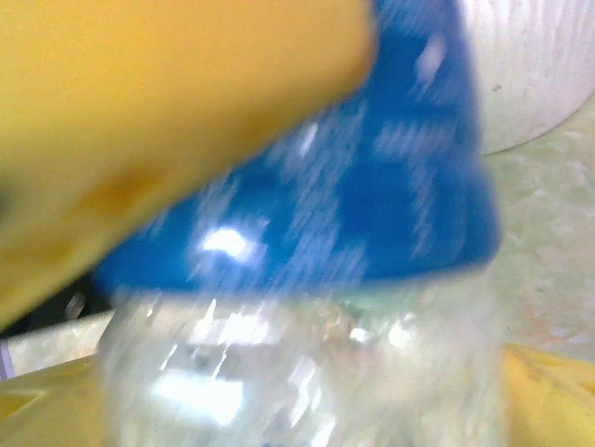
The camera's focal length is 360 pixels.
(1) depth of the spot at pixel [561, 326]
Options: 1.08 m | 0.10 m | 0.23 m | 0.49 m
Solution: 0.23 m
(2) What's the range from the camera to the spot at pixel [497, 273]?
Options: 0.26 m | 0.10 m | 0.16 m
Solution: 0.26 m
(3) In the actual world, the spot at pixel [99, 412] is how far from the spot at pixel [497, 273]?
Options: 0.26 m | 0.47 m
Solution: 0.26 m
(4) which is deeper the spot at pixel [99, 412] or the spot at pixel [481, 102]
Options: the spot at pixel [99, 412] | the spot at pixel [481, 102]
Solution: the spot at pixel [481, 102]
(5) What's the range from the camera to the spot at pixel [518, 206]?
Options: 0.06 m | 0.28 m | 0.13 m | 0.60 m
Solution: 0.28 m
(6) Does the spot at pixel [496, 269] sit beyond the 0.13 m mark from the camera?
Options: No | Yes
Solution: Yes
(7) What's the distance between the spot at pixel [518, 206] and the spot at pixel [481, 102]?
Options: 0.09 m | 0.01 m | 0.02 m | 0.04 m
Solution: 0.09 m
